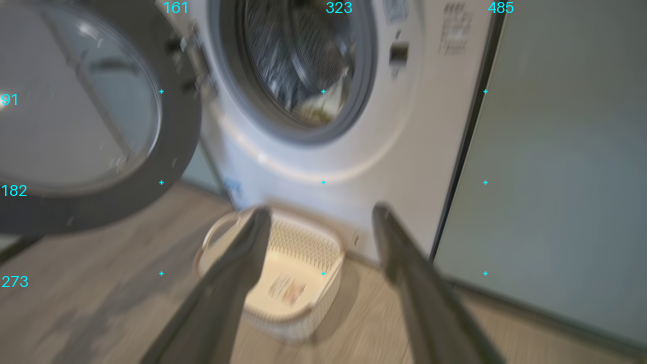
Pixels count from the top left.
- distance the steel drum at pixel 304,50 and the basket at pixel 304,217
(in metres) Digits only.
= 0.499
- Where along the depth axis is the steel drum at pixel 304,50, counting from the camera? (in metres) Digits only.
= 0.728
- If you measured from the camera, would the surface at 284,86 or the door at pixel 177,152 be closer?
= door at pixel 177,152
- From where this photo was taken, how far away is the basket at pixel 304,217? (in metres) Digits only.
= 0.571
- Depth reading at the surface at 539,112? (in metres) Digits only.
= 0.252
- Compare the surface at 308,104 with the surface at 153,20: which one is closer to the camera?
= surface at 153,20
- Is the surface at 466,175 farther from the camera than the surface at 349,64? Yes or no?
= No.
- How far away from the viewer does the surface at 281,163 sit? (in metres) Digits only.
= 0.563
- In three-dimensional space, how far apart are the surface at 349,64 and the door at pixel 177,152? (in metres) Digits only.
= 0.510
